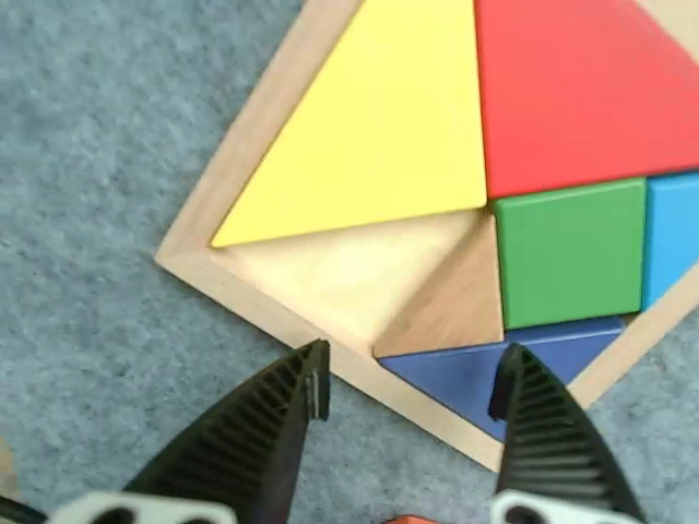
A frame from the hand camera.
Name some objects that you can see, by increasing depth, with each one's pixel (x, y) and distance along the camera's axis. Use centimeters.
red triangle block: [575, 92], 10.6 cm
yellow triangle block: [389, 128], 10.9 cm
light blue block: [672, 231], 11.7 cm
green square block: [572, 253], 11.9 cm
brown wooden triangle block: [459, 305], 12.7 cm
wooden puzzle tray: [401, 285], 13.1 cm
dark blue triangle block: [461, 380], 13.5 cm

